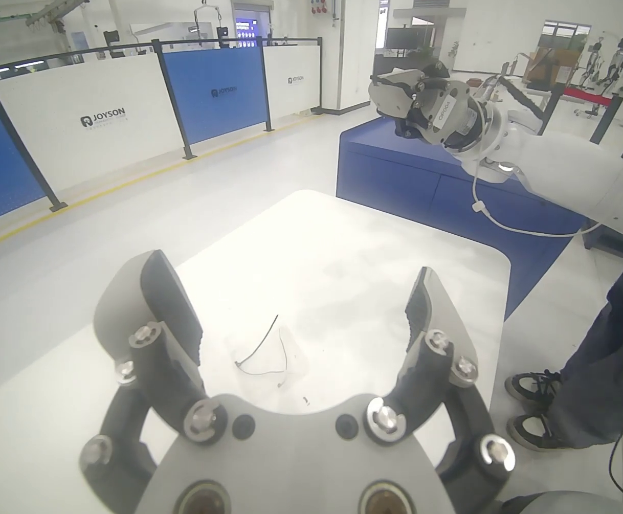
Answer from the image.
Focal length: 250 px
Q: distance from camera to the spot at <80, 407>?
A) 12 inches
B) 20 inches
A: A
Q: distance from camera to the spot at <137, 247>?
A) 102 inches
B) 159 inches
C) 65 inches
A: C
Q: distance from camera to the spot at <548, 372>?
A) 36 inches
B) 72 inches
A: A
